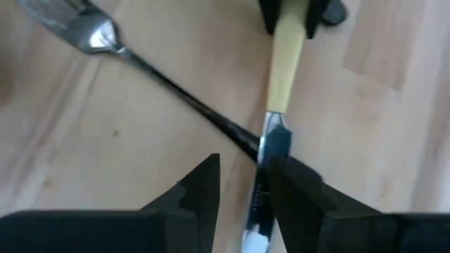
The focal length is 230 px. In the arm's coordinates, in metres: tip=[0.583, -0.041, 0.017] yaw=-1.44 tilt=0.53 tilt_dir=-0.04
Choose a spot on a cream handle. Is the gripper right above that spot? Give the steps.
Cream handle: at (290, 30)
Where the gripper would land: (239, 164)
Offset right in the picture ≈ 0.026 m
Offset up in the picture ≈ 0.072 m
Picture right, in the arm's axes = (cos(yaw), sin(yaw)) = (cos(-1.44), sin(-1.44)) = (0.130, -0.991)
Picture up, in the arm's axes = (-sin(yaw), cos(yaw)) = (0.991, 0.130)
Move = offset right · picture right + offset up · picture up = 0.026 · (0.130, -0.991) + 0.072 · (0.991, 0.130) = (0.075, -0.016) m
Goal = tip + move = (0.583, -0.041) + (0.075, -0.016) = (0.658, -0.057) m
Distance to move = √(0.075² + (-0.016)²) = 0.077 m
Lined up (within 0.02 m)? 0.077 ≥ 0.02, so no
